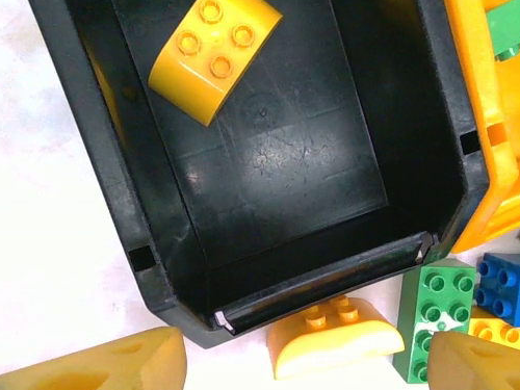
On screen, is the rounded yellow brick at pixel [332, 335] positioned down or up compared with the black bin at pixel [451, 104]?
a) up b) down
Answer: b)
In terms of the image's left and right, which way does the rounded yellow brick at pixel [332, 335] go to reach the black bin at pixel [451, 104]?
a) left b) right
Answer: b)
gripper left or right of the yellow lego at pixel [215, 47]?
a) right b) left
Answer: a)
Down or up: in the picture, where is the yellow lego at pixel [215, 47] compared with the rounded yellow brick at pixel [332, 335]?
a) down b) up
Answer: b)
